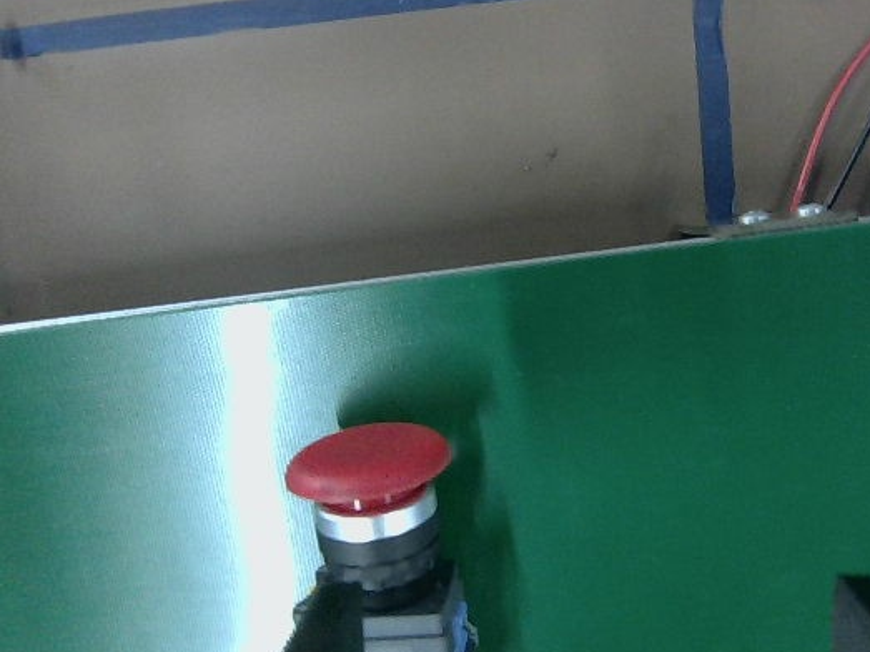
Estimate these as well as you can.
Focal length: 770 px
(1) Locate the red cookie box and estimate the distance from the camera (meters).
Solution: No red cookie box in view, so I can't say.
